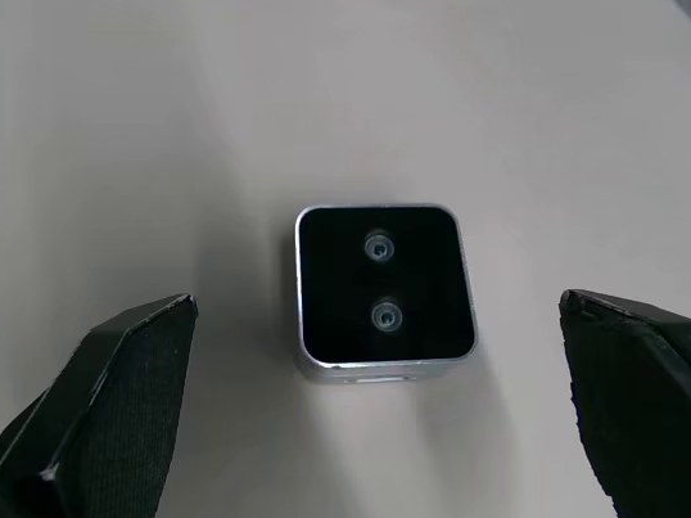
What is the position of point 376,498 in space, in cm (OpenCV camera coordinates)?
(0.8, 5.8, 12.2)

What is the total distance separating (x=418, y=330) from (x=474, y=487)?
41 millimetres

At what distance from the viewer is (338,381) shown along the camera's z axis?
0.433 ft

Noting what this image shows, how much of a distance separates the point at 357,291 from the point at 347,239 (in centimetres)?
1.4

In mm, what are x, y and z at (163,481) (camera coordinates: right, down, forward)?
(-29, 36, 79)

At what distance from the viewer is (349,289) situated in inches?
5.08

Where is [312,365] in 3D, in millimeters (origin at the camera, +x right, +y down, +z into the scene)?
(-8, 26, 123)

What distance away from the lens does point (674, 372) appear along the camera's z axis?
0.067m

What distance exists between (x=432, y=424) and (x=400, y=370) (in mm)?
17

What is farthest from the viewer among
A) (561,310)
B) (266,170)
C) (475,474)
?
(266,170)

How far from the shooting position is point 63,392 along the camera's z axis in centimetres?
6.1

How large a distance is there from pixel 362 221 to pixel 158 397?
75 mm

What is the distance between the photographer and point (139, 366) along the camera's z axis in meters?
0.072

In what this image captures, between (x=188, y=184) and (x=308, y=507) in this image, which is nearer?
(x=308, y=507)

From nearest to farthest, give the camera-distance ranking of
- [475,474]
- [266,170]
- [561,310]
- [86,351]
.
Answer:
[86,351] < [561,310] < [475,474] < [266,170]

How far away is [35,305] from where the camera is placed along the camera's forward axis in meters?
0.132

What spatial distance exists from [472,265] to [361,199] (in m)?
0.040

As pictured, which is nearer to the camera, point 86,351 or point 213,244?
point 86,351

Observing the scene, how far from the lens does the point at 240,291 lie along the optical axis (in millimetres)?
142

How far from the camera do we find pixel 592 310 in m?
0.088

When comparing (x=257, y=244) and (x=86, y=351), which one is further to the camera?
(x=257, y=244)

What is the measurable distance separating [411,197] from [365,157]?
0.069ft

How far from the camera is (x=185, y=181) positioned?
15.7 cm
